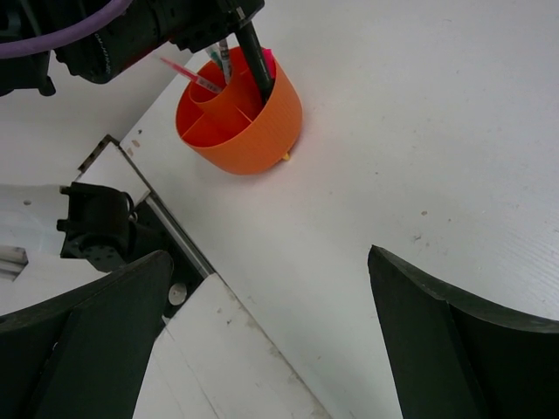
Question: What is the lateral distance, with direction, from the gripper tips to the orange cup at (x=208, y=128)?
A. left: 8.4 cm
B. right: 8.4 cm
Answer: A

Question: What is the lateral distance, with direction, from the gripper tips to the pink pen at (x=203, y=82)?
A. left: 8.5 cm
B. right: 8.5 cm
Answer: A

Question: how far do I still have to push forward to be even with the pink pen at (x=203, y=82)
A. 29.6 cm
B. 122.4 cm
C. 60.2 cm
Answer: A

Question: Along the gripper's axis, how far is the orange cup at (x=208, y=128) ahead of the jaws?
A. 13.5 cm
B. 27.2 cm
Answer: B

